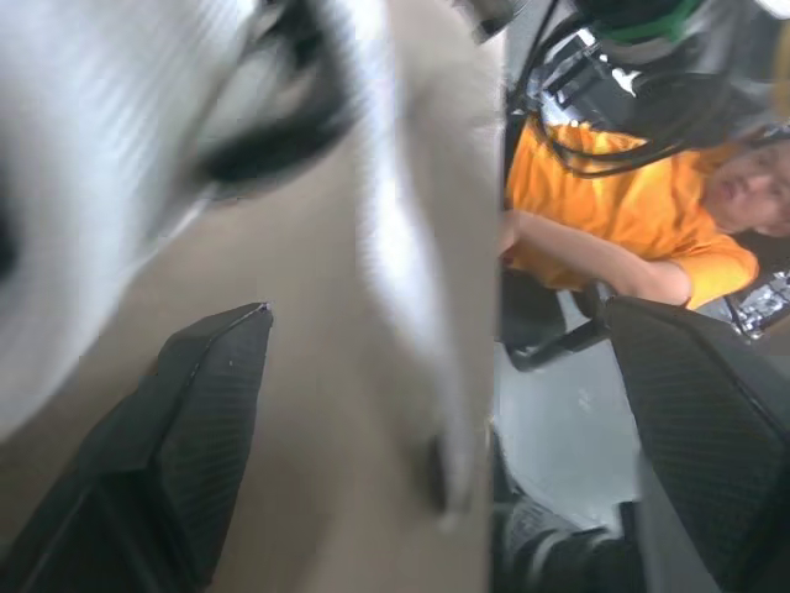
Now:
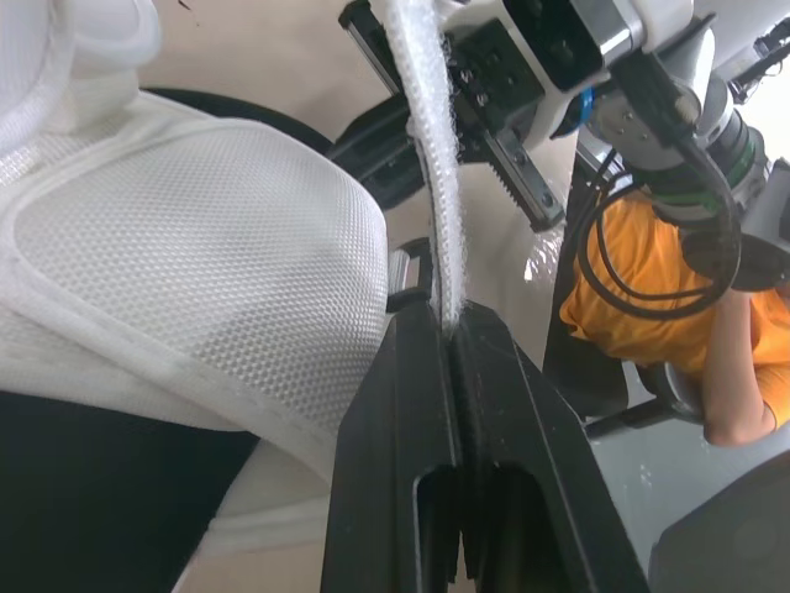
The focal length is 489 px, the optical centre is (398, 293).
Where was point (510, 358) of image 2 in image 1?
on the gripper
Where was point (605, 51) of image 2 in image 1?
out of view
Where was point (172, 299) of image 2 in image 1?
out of view
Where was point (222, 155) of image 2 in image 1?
out of view
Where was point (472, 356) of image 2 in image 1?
on the gripper
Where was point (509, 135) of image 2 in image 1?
out of view
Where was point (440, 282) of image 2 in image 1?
moved
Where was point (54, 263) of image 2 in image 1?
out of view
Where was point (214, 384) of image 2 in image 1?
out of view
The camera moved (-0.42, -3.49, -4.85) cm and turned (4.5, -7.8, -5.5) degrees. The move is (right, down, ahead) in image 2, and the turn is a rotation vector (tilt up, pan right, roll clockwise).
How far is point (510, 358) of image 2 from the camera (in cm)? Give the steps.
Same point in image 1: it moves with the camera, so can't triangulate
Depth ~ 7.0 cm
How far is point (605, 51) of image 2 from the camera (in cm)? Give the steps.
Same point in image 1: out of view, so can't triangulate
Depth ~ 13.9 cm
